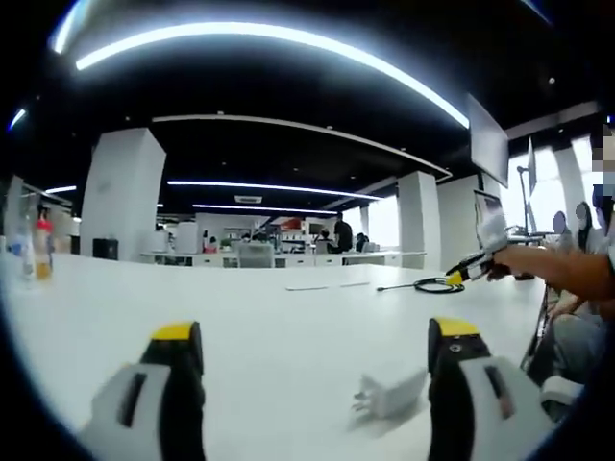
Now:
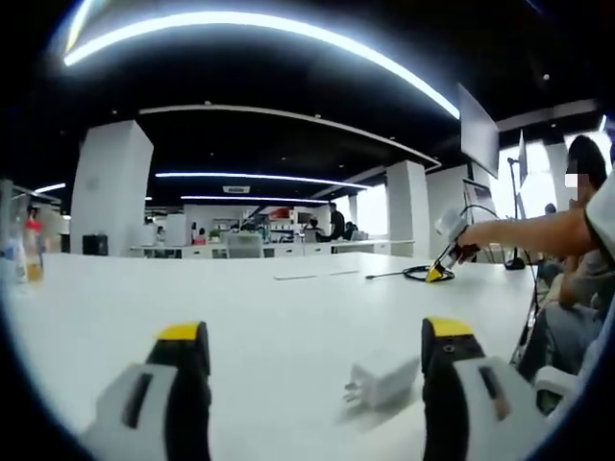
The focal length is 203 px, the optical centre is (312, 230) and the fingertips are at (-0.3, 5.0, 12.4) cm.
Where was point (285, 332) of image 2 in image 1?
[294, 342]
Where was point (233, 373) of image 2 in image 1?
[237, 379]
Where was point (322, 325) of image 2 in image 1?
[331, 336]
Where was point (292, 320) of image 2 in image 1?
[302, 330]
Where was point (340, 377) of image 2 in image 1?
[348, 387]
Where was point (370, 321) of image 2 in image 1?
[379, 332]
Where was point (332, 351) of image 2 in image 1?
[341, 361]
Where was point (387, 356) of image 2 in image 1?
[396, 367]
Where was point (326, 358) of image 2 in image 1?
[335, 369]
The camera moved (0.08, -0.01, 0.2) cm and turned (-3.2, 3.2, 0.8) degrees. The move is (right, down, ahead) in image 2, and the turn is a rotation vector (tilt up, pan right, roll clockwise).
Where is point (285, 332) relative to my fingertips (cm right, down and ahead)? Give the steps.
In image 1: (294, 342)
Lens distortion: too large to triangulate
Depth by eye: about 25.0 cm
Right of the camera: about -3.6 cm
Down from the camera: about 14.0 cm
Offset = (right, down, depth) - fingertips = (-3.6, 14.0, 25.0) - (-0.3, 5.0, 12.4) = (-3.3, 9.0, 12.6) cm
Between the fingers? no
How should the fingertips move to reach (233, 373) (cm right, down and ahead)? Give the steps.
In image 1: (237, 379)
Lens distortion: too large to triangulate
Depth by eye: about 14.9 cm
Right of the camera: about -7.5 cm
Down from the camera: about 13.8 cm
Offset = (right, down, depth) - fingertips = (-7.5, 13.8, 14.9) - (-0.3, 5.0, 12.4) = (-7.2, 8.8, 2.5) cm
Between the fingers? no
